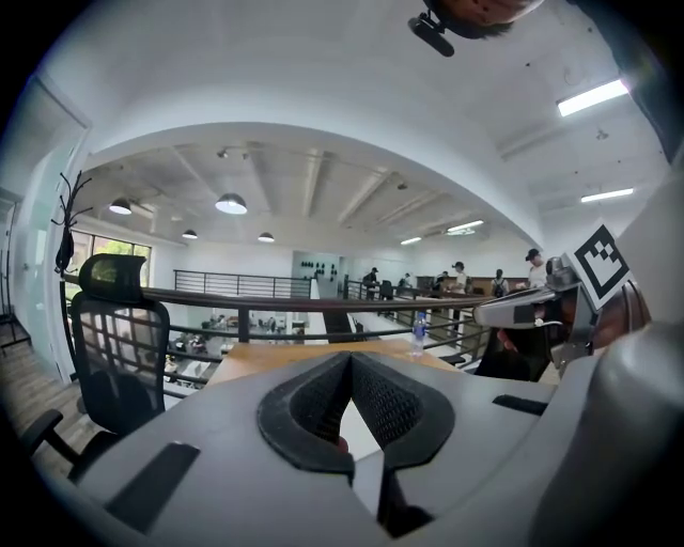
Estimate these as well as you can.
the spot at pixel x=205, y=187 camera distance (m): 3.42
lens-to-spot at pixel x=413, y=345 distance (m): 0.78
direct distance the spot at pixel x=348, y=248–the spot at pixel x=476, y=346 (m): 5.12
depth to the spot at pixel x=310, y=292 (m): 5.83
